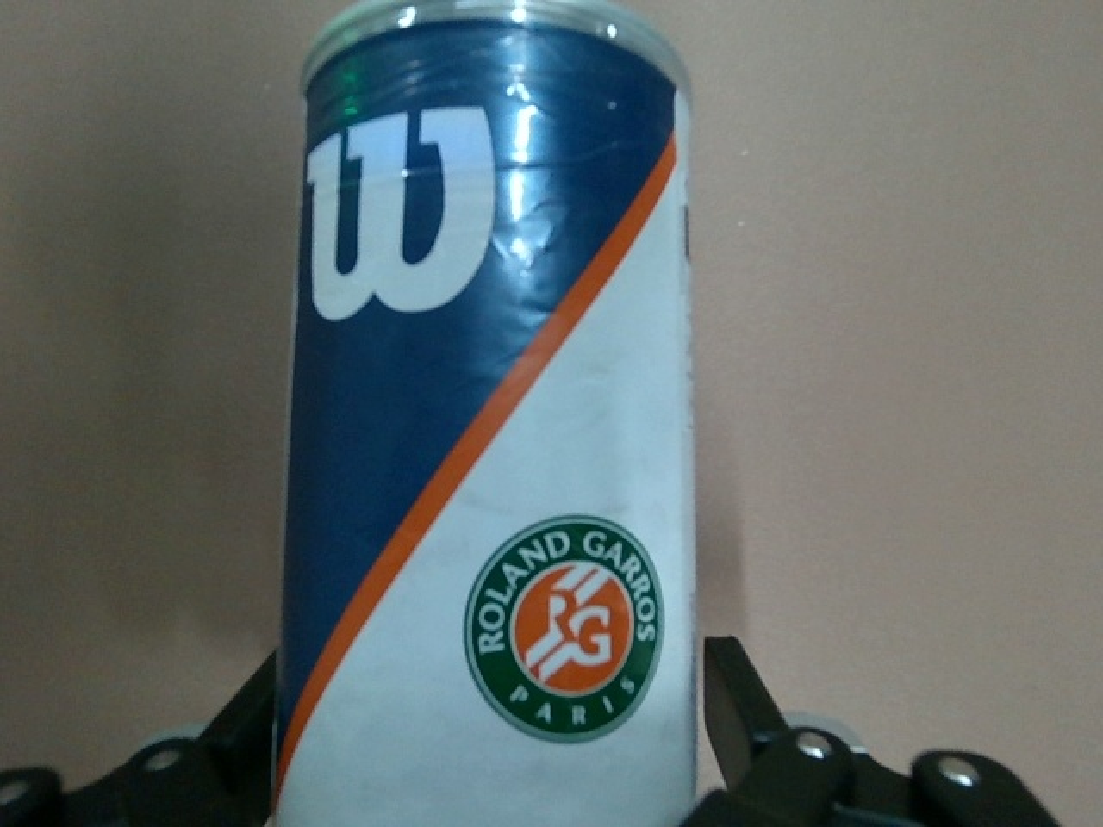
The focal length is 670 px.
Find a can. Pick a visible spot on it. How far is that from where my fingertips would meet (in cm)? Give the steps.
Where the fingertips would meet: at (511, 659), depth ≈ 16.4 cm
Can: at (488, 645), depth ≈ 9.9 cm
Ahead = object depth - fingertip depth = 9.9 - 16.4 = -6.5 cm
Right of the fingertips ≈ 0.1 cm
Down from the fingertips ≈ -2.6 cm
Total distance = √(ahead² + right² + down²) = √((-6.5)² + 0.1² + (-2.6)²) = 7.0 cm
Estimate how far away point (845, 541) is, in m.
0.176
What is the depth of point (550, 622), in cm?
10.1
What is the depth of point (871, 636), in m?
0.174
